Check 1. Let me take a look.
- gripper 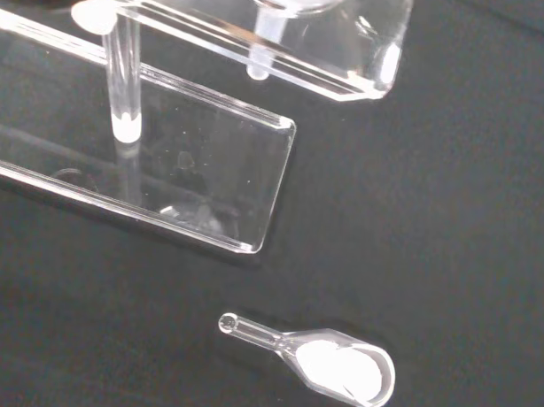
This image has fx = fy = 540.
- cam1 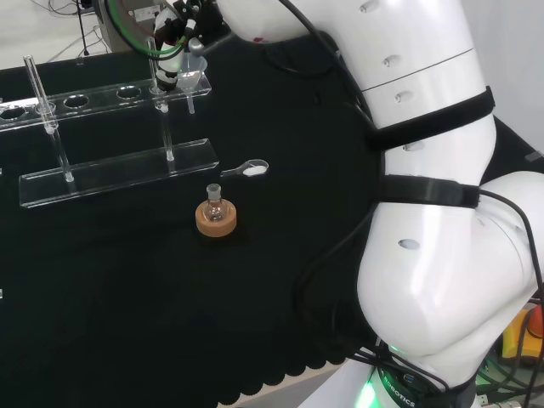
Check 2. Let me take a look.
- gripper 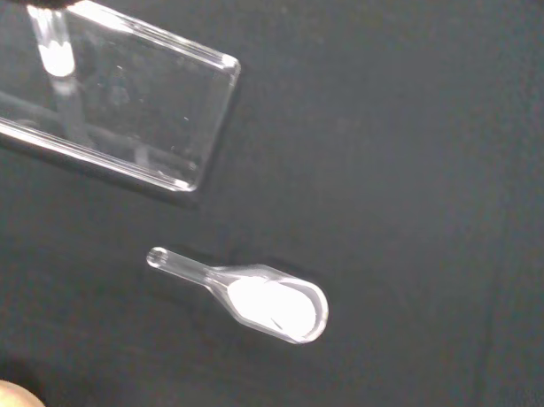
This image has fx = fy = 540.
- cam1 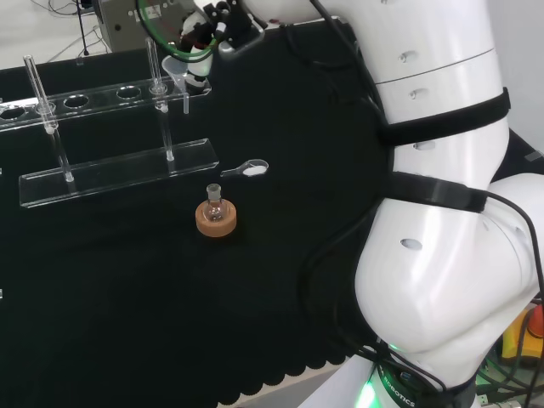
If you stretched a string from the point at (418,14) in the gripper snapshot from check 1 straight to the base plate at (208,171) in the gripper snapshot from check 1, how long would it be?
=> 8.4 inches
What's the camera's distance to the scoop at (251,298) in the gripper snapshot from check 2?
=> 12.0 inches
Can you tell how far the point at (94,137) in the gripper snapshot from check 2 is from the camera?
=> 12.6 inches
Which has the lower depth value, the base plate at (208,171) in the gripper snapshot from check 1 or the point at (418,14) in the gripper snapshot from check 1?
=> The base plate at (208,171) in the gripper snapshot from check 1
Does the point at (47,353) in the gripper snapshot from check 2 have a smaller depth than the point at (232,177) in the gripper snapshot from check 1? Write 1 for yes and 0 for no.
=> 1
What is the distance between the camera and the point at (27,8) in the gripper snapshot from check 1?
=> 13.6 inches
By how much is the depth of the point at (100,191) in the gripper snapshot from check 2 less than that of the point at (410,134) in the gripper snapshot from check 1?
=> 2.8 inches
